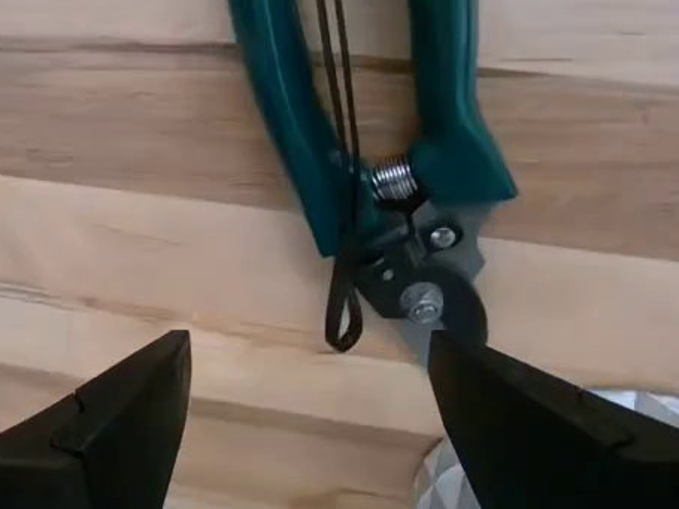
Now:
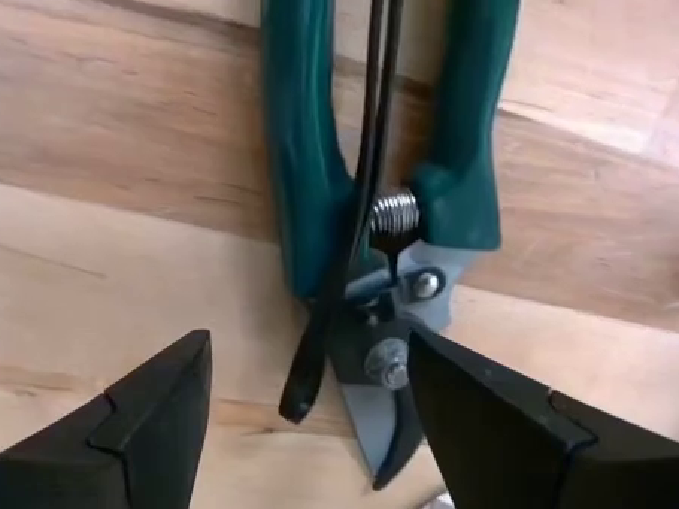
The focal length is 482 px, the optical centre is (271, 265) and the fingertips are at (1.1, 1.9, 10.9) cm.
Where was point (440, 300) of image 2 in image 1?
[465, 247]
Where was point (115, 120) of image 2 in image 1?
[164, 135]
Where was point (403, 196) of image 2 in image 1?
[399, 167]
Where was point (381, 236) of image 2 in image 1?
[386, 202]
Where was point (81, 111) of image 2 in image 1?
[140, 133]
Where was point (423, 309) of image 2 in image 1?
[449, 255]
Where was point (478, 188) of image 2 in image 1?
[472, 152]
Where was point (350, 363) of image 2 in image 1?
[386, 303]
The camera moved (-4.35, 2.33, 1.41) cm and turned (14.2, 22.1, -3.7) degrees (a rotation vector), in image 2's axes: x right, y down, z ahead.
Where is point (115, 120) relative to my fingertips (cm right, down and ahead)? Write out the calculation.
In image 1: (164, 135)
Lens distortion: small
Without the rotation = (164, 135) rotated by (-14.2, -22.1, 3.7) degrees = (-46, 233)
Parallax in x = -46 − 115 = -161 px
Pixels from centre = -46 − 271 = -317 px
Depth = (focal length × move right − pixels from centre × move ahead) ÷ parallax = (482 × (-4.35) − (-317) × 1.41) ÷ (-161) = (-2096.7 − (-446.97)) ÷ (-161) = -1649.73 ÷ (-161) = 10.2 cm
Right of the camera = (x − centre x) × depth ÷ focal length = (115 − 271) × 10.2 ÷ 482 = -3.3 cm
Down from the camera = (y − centre y) × depth ÷ focal length = (120 − 265) × 10.2 ÷ 482 = -3.1 cm
From the fingertips = (right, down, depth) − fingertips = (-3.3, -3.1, 10.2) − (1.1, 1.9, 10.9) = (-4.4, -5.0, -0.7) cm
Is that point where the fingertips would close? no
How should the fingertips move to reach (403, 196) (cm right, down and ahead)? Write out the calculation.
In image 1: (399, 167)
Lens distortion: small
Without the rotation = (399, 167) rotated by (-14.2, -22.1, 3.7) degrees = (210, 292)
Parallax in x = 210 − 403 = -193 px
Pixels from centre = 210 − 271 = -61 px
Depth = (focal length × move right − pixels from centre × move ahead) ÷ parallax = (482 × (-4.35) − (-61) × 1.41) ÷ (-193) = (-2096.7 − (-86.01)) ÷ (-193) = -2010.69 ÷ (-193) = 10.4 cm
Right of the camera = (x − centre x) × depth ÷ focal length = (403 − 271) × 10.4 ÷ 482 = 2.8 cm
Down from the camera = (y − centre y) × depth ÷ focal length = (196 − 265) × 10.4 ÷ 482 = -1.5 cm
From the fingertips = (right, down, depth) − fingertips = (2.8, -1.5, 10.4) − (1.1, 1.9, 10.9) = (1.7, -3.4, -0.5) cm
Is that point where the fingertips would close? no
